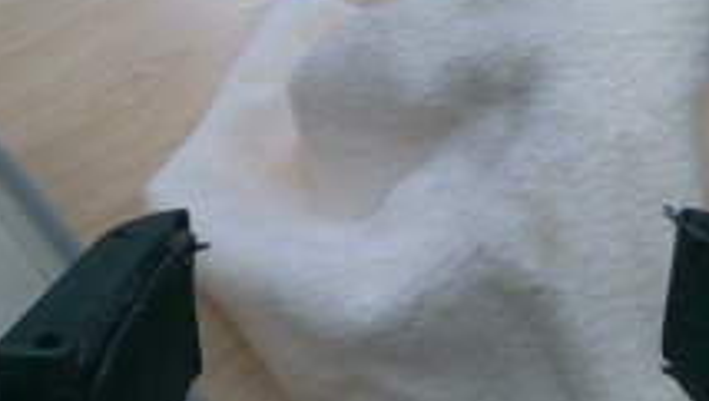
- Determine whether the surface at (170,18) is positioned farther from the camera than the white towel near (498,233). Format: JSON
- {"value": true}
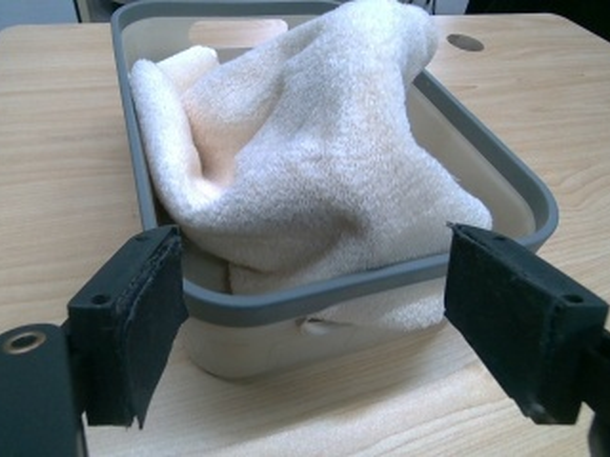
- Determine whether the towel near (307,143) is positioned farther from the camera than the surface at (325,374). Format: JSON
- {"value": false}
